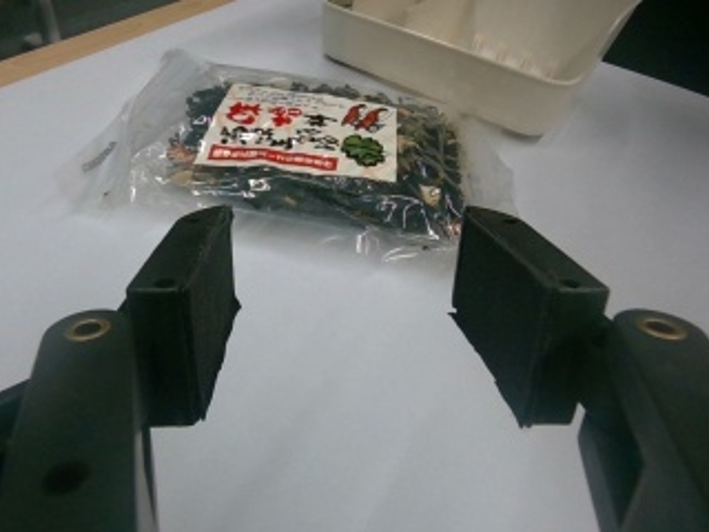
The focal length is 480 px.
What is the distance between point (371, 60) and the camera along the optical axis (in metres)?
0.412

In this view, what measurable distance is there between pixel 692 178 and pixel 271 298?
35.0 cm

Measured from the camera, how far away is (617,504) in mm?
69

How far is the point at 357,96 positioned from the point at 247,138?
0.336 feet

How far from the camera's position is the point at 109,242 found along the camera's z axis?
0.253m

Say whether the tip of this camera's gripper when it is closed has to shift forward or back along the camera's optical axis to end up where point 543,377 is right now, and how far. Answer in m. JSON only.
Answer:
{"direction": "back", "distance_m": 0.022}

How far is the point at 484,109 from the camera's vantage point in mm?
388

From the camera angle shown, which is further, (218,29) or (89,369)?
(218,29)

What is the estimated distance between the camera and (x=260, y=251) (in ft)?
0.874

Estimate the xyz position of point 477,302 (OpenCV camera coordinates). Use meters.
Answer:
(0.026, 0.008, 0.103)

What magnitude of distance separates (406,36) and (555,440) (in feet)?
1.003

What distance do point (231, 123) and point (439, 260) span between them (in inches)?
6.27

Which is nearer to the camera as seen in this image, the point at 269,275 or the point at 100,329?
the point at 100,329

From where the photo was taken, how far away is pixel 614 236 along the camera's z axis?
0.329 m

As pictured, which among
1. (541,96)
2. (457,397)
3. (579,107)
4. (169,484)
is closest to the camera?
(169,484)

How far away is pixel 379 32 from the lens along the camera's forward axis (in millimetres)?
389

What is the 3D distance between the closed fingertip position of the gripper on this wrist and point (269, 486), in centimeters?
12.2

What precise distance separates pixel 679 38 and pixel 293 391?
1.851 feet

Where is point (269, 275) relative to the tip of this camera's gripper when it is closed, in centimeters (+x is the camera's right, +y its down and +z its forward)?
(-4.2, 1.0, 14.8)

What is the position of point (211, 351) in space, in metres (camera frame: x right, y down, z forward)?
(-0.027, 0.016, 0.088)

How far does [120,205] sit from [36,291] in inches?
2.69

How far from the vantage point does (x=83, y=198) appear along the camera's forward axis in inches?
10.59

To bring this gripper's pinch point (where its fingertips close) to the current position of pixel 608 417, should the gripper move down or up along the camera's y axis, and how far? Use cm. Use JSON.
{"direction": "down", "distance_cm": 2.7}

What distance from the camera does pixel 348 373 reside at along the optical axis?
0.225 m

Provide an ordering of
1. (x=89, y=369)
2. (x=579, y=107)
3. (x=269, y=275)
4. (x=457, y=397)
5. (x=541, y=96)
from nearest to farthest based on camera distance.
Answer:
(x=89, y=369) < (x=457, y=397) < (x=269, y=275) < (x=541, y=96) < (x=579, y=107)

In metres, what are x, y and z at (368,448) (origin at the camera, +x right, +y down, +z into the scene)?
(0.006, 0.077, 0.202)

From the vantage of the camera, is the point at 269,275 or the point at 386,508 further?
the point at 269,275
